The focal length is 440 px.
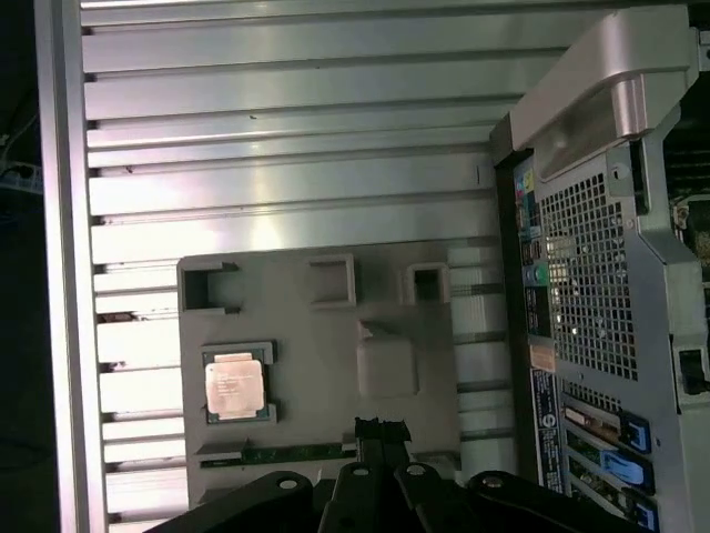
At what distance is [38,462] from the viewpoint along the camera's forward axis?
3.702 ft

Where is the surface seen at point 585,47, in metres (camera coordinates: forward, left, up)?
(0.217, -0.116, 0.113)

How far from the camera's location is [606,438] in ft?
0.855

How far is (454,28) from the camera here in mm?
370

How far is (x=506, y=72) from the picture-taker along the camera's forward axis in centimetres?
36.9

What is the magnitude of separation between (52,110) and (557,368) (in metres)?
0.436

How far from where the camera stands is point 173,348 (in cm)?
35.2

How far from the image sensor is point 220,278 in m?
0.350

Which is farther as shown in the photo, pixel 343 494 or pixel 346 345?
pixel 346 345

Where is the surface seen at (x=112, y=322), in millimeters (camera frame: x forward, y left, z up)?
(354, 197, -41)

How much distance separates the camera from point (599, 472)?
28.7 cm

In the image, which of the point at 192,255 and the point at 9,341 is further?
the point at 9,341

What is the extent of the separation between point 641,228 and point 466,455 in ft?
0.754

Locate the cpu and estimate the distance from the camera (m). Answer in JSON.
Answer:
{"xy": [234, 386], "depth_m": 0.332}

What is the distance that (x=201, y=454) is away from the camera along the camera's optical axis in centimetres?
32.3

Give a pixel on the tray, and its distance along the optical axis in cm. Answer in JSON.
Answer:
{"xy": [333, 333], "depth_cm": 35.1}

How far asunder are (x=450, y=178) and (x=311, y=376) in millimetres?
199

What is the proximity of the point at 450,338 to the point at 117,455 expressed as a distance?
0.934ft

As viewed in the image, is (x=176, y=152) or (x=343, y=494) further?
(x=176, y=152)
